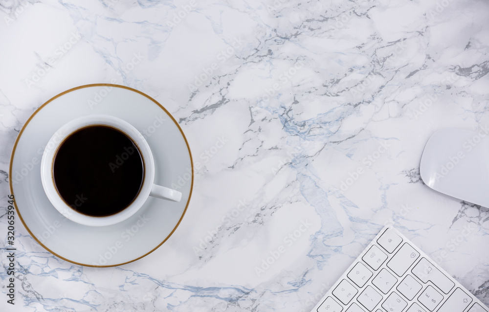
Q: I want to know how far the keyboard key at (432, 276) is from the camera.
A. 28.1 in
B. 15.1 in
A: B
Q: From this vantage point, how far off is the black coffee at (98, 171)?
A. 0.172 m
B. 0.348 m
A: B
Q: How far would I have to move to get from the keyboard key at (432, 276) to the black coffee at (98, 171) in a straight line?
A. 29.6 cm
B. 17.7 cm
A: A
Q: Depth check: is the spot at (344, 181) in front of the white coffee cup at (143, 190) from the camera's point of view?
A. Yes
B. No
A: B
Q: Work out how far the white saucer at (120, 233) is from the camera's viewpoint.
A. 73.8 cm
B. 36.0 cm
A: B
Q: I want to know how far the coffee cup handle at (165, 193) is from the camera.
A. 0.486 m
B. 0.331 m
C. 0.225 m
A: B
